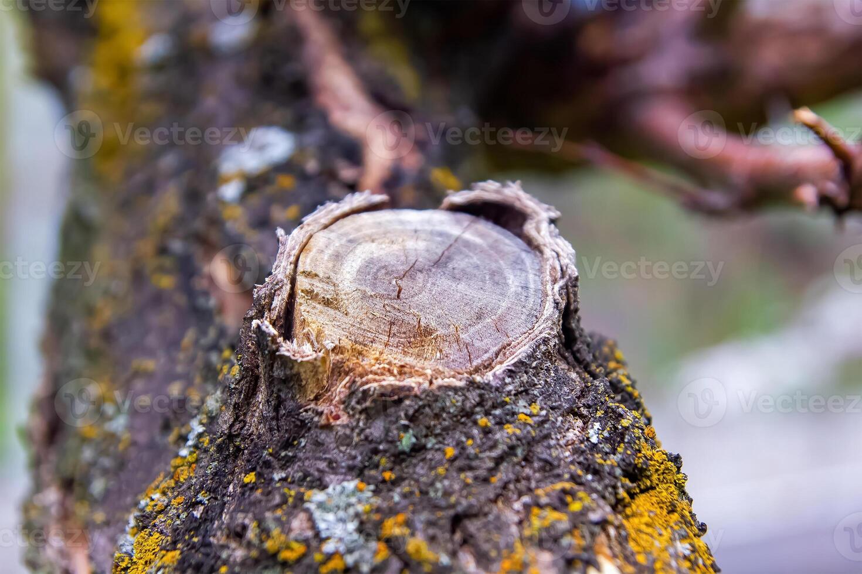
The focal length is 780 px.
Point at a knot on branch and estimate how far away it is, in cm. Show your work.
Pixel: (416, 293)
Endpoints: (253, 326), (573, 259)
Size in pixels = √((573 - 253)² + (326 - 259)²) = 327 px
True size ≈ 4.2 cm
Distance from the camera = focal length × true size / size in pixels = 780 × 4.2 / 327 = 10.0 cm
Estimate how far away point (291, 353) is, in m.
0.093
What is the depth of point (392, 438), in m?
0.091
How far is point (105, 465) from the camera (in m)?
0.131
